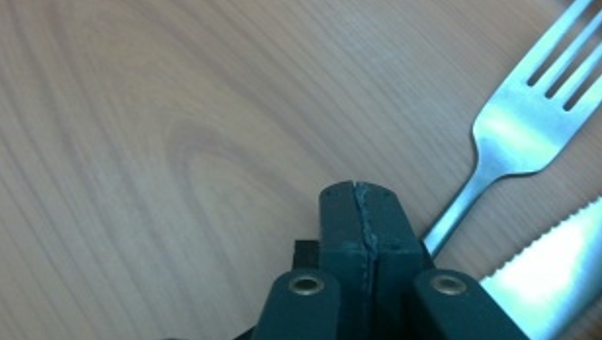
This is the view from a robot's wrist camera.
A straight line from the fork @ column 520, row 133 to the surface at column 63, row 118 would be 13.6 centimetres long.
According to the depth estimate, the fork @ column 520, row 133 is 11.5 centimetres from the camera.
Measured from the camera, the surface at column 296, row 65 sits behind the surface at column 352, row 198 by 4.1 centimetres.
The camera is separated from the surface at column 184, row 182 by 12.3 centimetres.
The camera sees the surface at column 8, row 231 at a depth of 12.5 centimetres.
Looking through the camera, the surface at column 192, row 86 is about 13.3 centimetres away.
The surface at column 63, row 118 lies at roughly 13.6 centimetres from the camera.
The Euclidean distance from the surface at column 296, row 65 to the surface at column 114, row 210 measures 6.8 centimetres.
